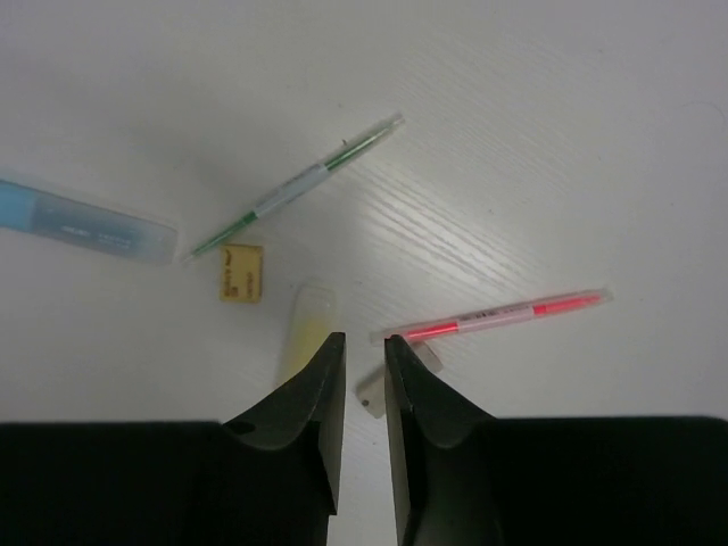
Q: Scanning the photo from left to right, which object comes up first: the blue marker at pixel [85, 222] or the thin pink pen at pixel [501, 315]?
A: the blue marker
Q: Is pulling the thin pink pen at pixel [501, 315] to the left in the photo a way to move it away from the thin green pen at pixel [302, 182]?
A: no
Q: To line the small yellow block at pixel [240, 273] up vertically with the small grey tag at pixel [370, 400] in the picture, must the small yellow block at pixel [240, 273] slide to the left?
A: no
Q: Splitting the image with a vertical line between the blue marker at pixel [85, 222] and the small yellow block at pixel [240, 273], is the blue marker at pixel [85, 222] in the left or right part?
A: left
